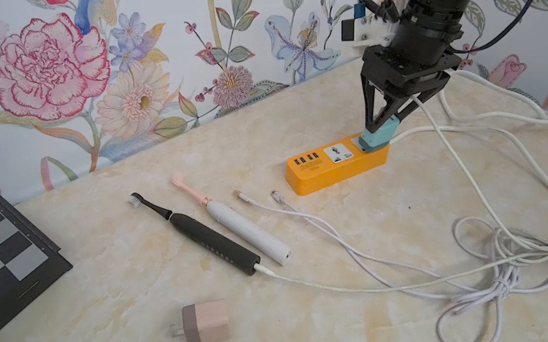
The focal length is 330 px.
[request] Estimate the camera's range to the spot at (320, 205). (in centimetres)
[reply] 47.9
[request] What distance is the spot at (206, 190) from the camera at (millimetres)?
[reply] 499
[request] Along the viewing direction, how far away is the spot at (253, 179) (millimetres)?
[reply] 516
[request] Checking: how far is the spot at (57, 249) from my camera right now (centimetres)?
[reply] 37.0
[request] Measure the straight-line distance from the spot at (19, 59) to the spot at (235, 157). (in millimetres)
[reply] 324
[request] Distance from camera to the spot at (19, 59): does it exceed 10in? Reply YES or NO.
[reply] YES
